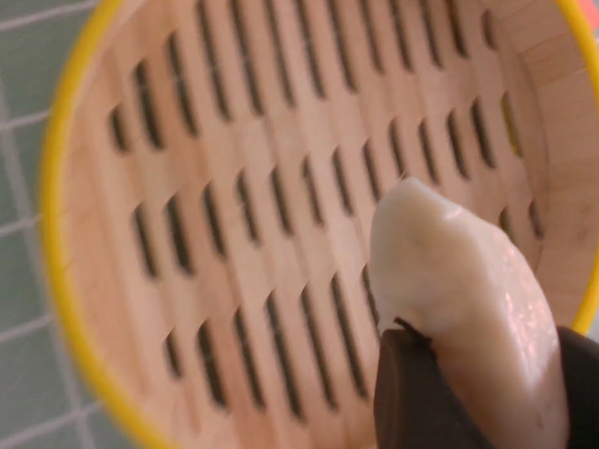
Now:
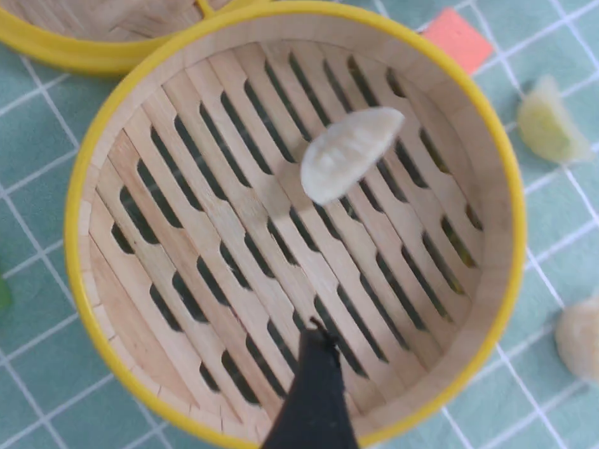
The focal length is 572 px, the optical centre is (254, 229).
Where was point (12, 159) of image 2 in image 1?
out of view
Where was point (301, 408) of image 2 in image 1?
on the gripper
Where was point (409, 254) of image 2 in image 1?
hidden
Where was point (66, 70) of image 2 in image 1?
out of view
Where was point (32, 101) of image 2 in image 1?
out of view
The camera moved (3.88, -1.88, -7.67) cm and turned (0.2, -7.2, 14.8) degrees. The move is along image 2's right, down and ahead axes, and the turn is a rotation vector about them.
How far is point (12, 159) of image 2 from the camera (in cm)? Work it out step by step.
In image 1: out of view, so can't triangulate
Depth: about 32.0 cm
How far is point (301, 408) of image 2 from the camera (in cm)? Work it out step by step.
In image 1: it moves with the camera, so can't triangulate
Depth: about 8.9 cm
